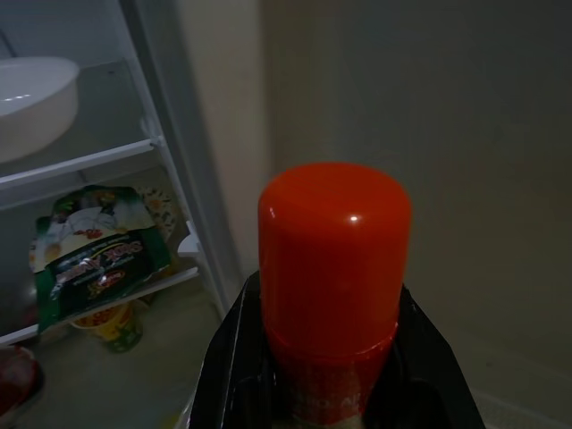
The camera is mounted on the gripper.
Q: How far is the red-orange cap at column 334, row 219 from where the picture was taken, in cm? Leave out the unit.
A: 5.6
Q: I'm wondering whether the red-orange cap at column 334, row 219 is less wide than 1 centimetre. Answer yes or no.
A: No
